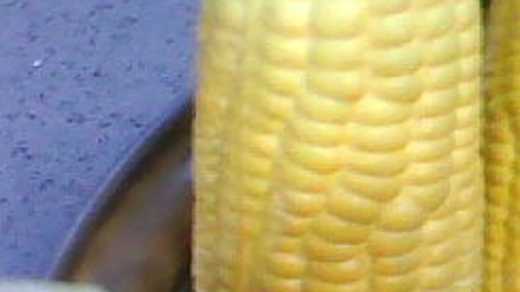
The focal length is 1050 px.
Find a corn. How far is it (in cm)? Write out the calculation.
Location: (339, 180)
Endpoints: (200, 74), (479, 79)
Apparent span = sqrt((479 - 200)**2 + (79 - 74)**2) = 279 px
True span ~ 4.1 cm
Distance from the camera = focal length * true span / apparent span = 1050 * 4.1 / 279 = 15.4 cm
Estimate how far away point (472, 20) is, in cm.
15.0
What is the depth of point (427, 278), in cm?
16.4
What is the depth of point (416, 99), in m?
0.147
